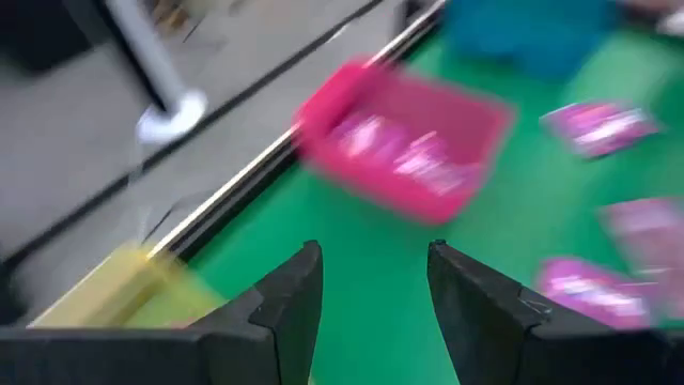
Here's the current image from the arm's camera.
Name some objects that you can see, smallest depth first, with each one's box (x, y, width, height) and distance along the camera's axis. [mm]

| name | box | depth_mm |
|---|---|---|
| pink packet | [539, 258, 112, 71] | 282 |
| pink packet | [605, 198, 79, 120] | 319 |
| pink plastic bin | [295, 61, 216, 163] | 366 |
| pink packet | [542, 103, 115, 54] | 389 |

